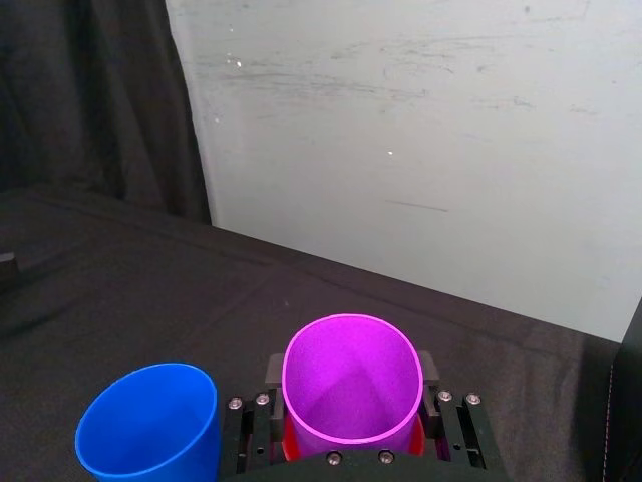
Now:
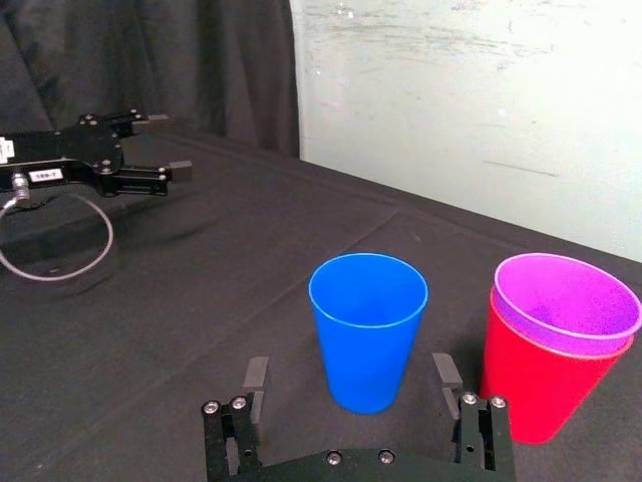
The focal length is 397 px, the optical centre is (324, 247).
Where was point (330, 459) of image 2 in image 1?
on the gripper
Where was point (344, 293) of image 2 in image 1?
[151, 408]
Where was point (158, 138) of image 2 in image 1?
[36, 202]
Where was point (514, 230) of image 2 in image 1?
[386, 284]
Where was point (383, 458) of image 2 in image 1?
on the gripper
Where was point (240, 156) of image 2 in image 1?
[122, 218]
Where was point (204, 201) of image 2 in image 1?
[66, 278]
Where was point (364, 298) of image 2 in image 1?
[178, 409]
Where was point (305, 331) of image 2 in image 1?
hidden
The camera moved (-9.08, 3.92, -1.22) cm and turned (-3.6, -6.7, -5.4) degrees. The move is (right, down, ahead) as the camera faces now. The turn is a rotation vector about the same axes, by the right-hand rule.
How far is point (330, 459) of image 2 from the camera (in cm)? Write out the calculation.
In image 1: it moves with the camera, so can't triangulate
Depth by eye ≈ 11.5 cm
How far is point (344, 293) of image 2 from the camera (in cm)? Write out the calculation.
In image 1: (151, 408)
Lens distortion: small
Without the rotation = (151, 408) rotated by (3.6, 6.7, 5.4) degrees = (195, 360)
Shift in x = 195 − 344 = -149 px
Pixels from centre = 195 − 324 = -129 px
Depth = (focal length × move right − pixels from centre × move ahead) / shift = (397 × (-9.08) − (-129) × (-1.22)) / (-149) = (-3604.76 − 157.38) / (-149) = -3762.14 / (-149) = 25.2 cm
